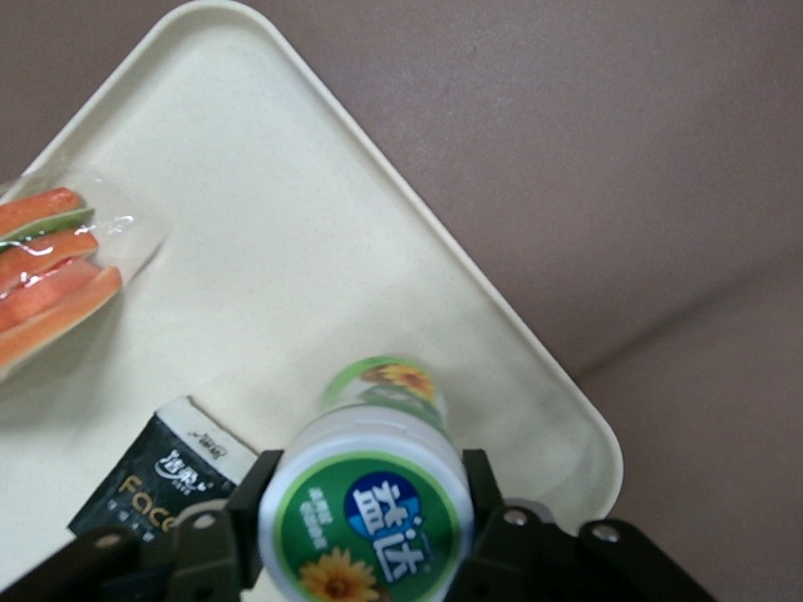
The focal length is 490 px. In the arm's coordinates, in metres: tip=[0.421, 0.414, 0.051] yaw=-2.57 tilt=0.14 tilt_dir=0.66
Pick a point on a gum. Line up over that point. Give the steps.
Gum: at (365, 506)
Spot straight below the gripper: (376, 467)
Offset right in the picture ≈ 0.006 m (measured in the arm's xy plane; from this camera angle, the point appears left of the landing spot)
Offset up in the picture ≈ 0.010 m (measured in the arm's xy plane; from this camera angle, the point appears below the landing spot)
Picture right, in the arm's axes = (cos(yaw), sin(yaw)) = (cos(-2.57), sin(-2.57)) = (-0.841, -0.541)
Picture up, in the arm's axes = (-sin(yaw), cos(yaw)) = (0.541, -0.841)
Move = offset right × picture right + offset up × picture up = 0.006 × (-0.841, -0.541) + 0.010 × (0.541, -0.841) = (0.000, -0.012) m
Target = tip + move = (0.421, 0.414) + (0.000, -0.012) = (0.421, 0.402) m
Length of the move = √(0.000² + (-0.012)²) = 0.012 m
Already lined up (within 0.02 m)? 0.012 < 0.02, so yes
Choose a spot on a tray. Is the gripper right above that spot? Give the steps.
Tray: at (314, 289)
Spot straight below the gripper: (376, 467)
Offset right in the picture ≈ -0.036 m
Offset up in the picture ≈ 0.052 m
Picture right, in the arm's axes = (cos(yaw), sin(yaw)) = (cos(-2.57), sin(-2.57)) = (-0.841, -0.541)
Picture up, in the arm's axes = (-sin(yaw), cos(yaw)) = (0.541, -0.841)
Move = offset right × picture right + offset up × picture up = -0.036 × (-0.841, -0.541) + 0.052 × (0.541, -0.841) = (0.058, -0.024) m
Target = tip + move = (0.421, 0.414) + (0.058, -0.024) = (0.479, 0.390) m
Length of the move = √(0.058² + (-0.024)²) = 0.063 m
Lined up (within 0.02 m)? 0.063 ≥ 0.02, so no
